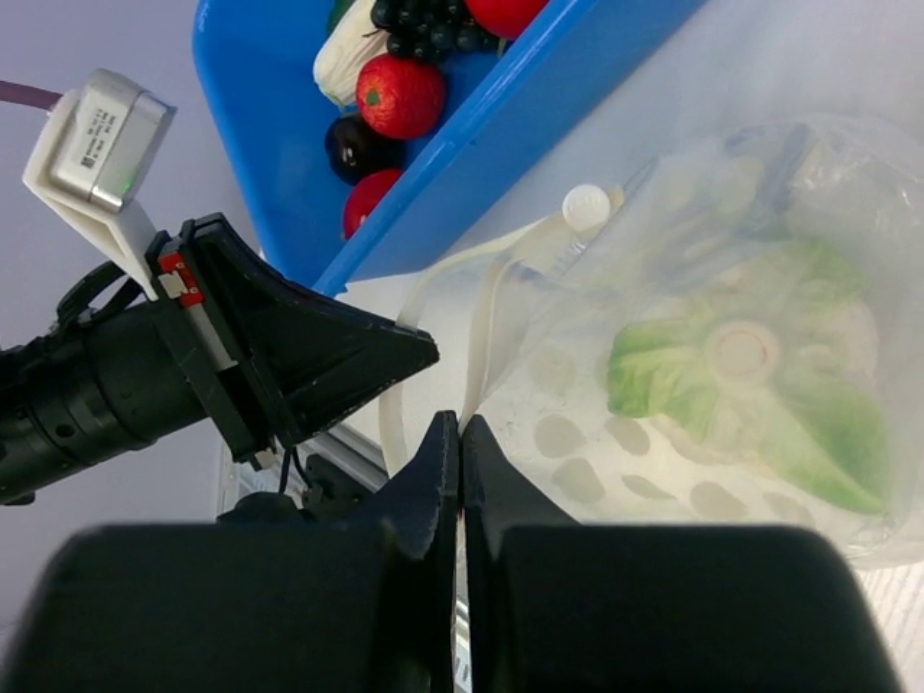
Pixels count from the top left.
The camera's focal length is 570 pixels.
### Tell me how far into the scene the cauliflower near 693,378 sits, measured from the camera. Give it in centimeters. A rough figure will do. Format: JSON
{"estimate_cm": 33}

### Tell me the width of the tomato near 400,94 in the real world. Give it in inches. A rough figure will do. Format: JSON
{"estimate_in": 3}

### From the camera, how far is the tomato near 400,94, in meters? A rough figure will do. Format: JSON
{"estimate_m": 0.42}

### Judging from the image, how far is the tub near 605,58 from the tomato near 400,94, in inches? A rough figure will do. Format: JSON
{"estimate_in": 7}

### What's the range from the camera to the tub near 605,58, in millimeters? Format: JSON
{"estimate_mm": 316}

